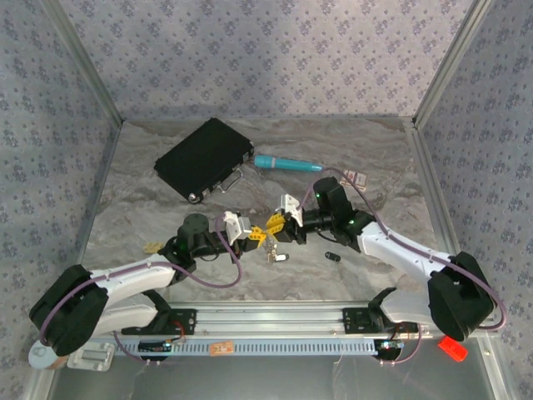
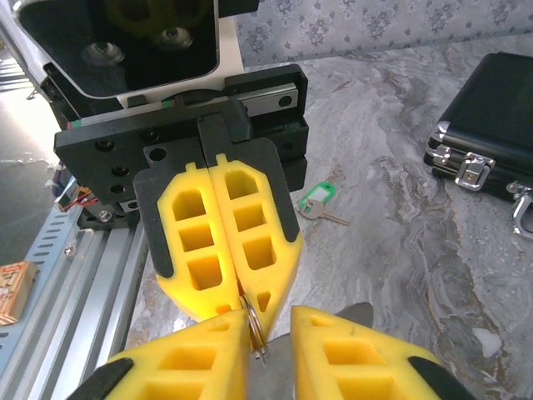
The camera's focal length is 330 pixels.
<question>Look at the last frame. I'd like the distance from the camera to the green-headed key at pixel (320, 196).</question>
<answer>about 366 mm</answer>
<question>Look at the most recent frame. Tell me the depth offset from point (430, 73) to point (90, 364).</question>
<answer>about -260 mm</answer>
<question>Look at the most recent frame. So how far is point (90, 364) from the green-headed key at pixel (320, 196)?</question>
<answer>about 268 mm</answer>
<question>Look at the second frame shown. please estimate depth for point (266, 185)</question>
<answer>about 115 mm</answer>
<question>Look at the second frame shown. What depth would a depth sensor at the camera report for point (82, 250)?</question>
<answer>about 350 mm</answer>
